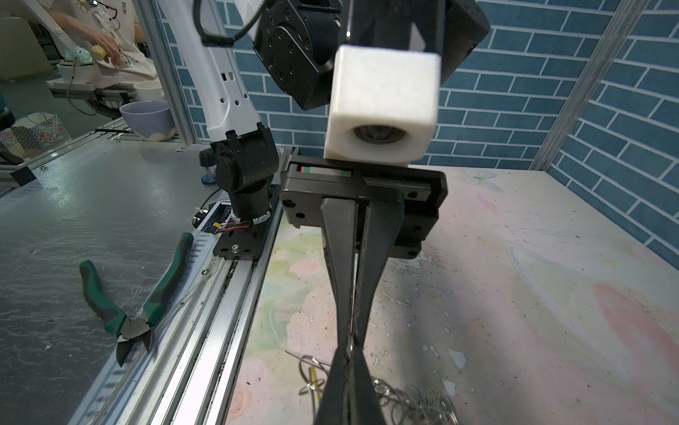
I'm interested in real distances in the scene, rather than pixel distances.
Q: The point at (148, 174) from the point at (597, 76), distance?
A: 1072 mm
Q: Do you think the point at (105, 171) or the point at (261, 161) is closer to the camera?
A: The point at (261, 161)
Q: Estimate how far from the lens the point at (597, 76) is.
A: 579 mm
